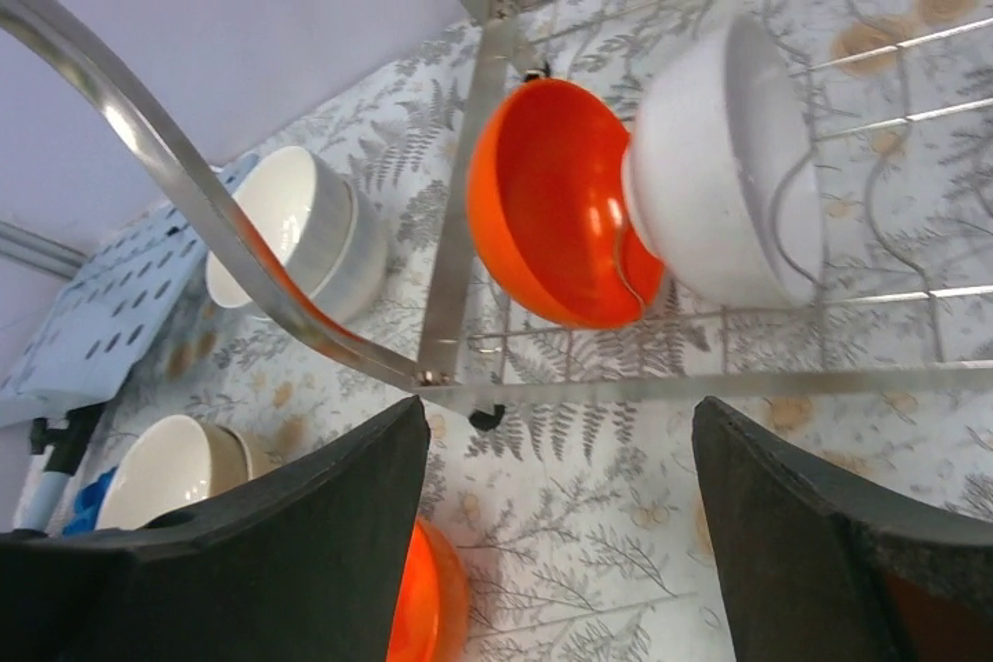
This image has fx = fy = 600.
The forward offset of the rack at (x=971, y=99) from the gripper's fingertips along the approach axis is 0.19m.
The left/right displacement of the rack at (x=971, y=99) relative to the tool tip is 0.20m to the right.
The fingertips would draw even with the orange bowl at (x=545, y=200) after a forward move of 0.14m.
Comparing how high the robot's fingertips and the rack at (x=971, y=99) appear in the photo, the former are lower.
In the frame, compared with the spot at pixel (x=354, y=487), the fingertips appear higher.
